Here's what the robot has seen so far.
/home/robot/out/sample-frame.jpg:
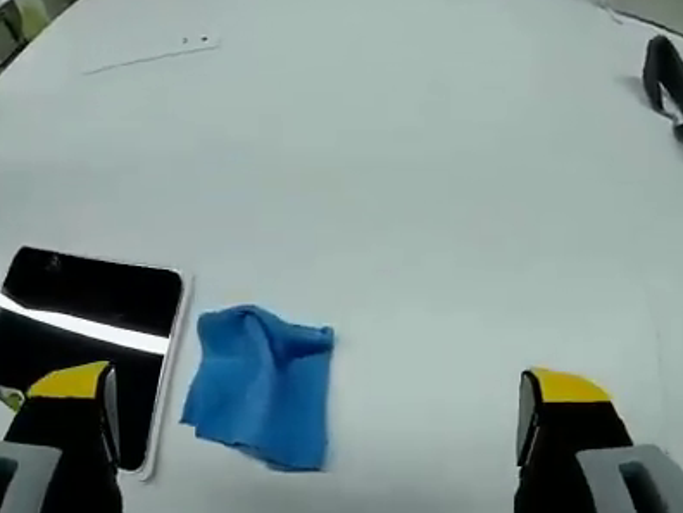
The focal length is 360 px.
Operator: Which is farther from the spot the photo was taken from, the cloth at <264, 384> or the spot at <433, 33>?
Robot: the spot at <433, 33>
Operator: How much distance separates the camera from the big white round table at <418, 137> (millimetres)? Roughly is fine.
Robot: roughly 313 mm
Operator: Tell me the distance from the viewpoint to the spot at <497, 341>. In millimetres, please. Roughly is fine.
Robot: roughly 227 mm
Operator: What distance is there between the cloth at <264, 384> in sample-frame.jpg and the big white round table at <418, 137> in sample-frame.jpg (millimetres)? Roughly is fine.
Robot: roughly 244 mm
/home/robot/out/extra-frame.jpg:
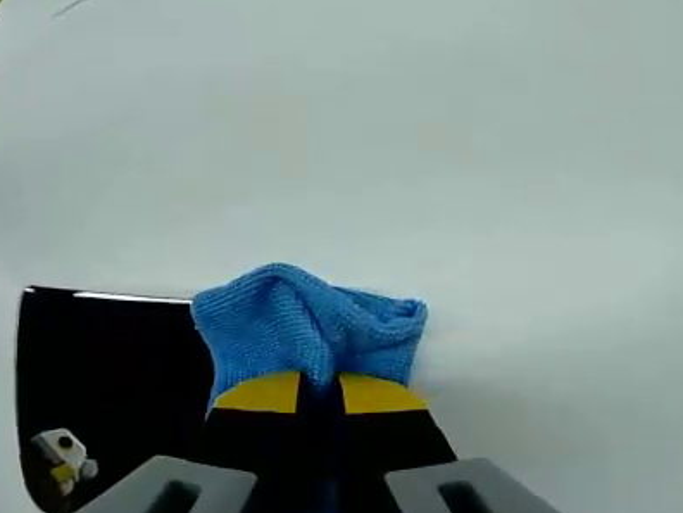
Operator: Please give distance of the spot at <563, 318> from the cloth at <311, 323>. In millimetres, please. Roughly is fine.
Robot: roughly 106 mm
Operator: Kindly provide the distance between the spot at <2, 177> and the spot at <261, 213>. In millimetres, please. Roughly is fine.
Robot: roughly 256 mm
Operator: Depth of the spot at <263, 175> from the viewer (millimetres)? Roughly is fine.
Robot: roughly 164 mm
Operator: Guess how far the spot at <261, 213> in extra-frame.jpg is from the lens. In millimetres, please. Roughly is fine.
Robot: roughly 159 mm
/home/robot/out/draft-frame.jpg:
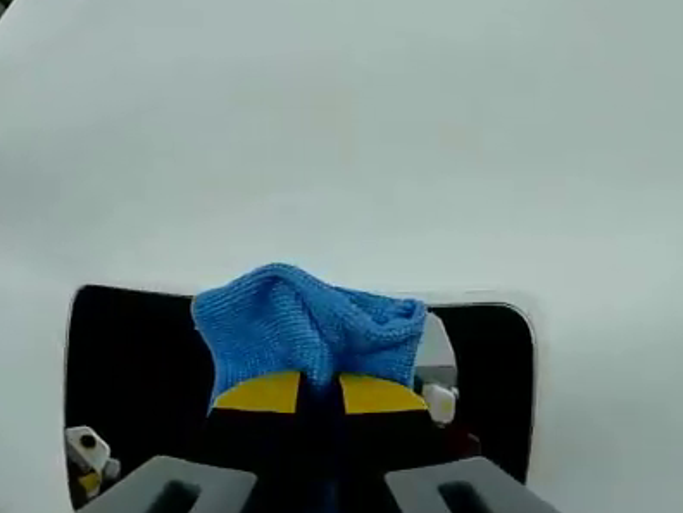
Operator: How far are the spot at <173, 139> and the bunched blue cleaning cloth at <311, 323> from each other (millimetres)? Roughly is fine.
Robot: roughly 141 mm
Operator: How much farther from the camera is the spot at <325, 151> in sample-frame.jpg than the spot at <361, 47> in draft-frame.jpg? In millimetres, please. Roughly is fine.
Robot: 135 mm
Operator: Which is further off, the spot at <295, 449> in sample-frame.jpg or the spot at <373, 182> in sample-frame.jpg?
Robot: the spot at <373, 182> in sample-frame.jpg
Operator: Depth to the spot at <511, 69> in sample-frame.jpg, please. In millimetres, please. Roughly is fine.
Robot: roughly 362 mm
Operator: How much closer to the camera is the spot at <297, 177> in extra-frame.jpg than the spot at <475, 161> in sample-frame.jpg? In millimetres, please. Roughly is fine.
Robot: 137 mm
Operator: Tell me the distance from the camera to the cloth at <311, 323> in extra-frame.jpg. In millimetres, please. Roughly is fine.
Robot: roughly 108 mm
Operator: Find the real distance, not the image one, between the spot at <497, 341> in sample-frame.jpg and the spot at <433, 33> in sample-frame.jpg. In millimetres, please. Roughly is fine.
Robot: roughly 387 mm
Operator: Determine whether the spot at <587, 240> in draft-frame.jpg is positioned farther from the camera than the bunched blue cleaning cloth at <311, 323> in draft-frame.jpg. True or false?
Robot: true
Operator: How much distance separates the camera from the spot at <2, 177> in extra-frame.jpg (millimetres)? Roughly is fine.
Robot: roughly 201 mm
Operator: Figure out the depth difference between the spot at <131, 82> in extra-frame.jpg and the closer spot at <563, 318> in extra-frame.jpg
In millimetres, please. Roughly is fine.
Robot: roughly 64 mm
